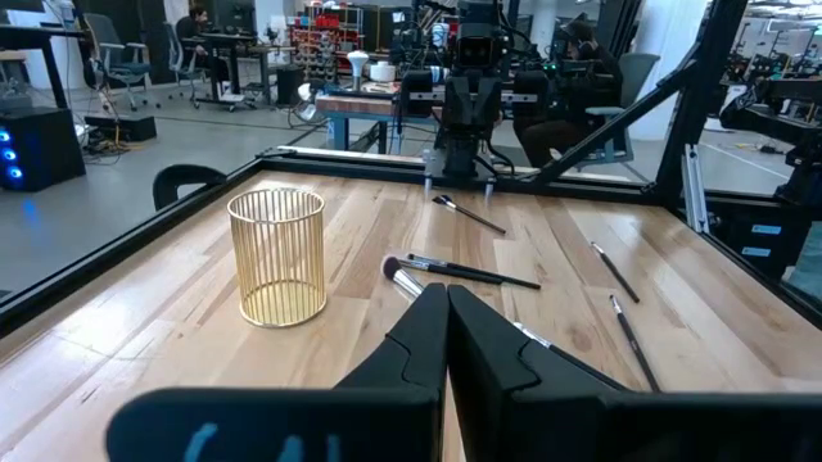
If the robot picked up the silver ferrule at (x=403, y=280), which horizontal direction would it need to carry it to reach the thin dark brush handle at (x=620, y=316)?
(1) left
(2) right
(2)

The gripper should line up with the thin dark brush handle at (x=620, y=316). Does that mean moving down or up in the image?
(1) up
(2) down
(2)

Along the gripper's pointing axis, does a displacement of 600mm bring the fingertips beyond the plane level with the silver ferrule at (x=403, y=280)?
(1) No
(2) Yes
(2)

